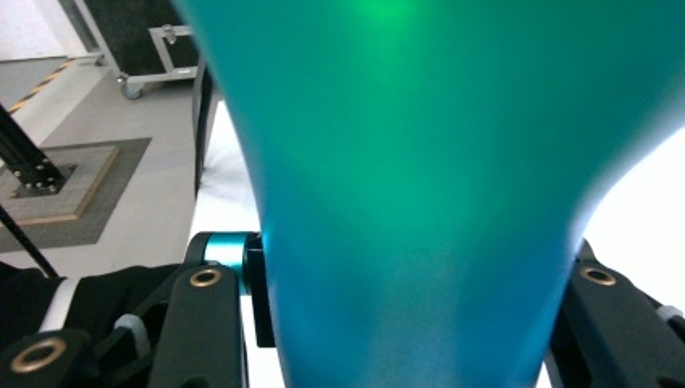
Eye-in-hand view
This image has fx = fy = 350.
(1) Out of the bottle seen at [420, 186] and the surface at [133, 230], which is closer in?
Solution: the bottle seen at [420, 186]
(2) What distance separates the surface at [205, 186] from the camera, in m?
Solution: 0.339 meters
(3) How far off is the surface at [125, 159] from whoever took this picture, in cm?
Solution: 144.5 centimeters
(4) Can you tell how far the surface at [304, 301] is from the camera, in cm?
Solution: 6.5 centimeters
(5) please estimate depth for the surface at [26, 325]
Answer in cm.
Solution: 28.8 centimeters
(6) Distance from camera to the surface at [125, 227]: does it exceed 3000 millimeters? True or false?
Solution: false
